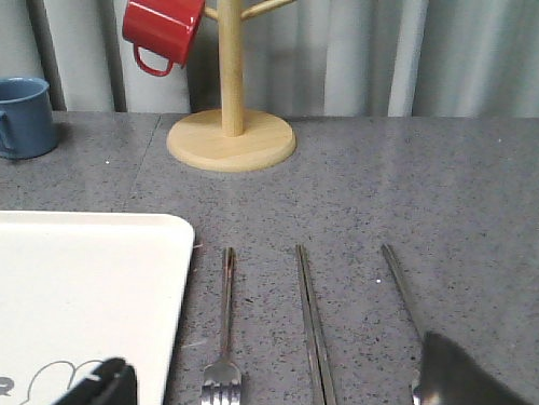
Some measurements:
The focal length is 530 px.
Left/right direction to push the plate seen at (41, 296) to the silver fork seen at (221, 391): right.
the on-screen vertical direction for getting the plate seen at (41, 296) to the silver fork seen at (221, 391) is down
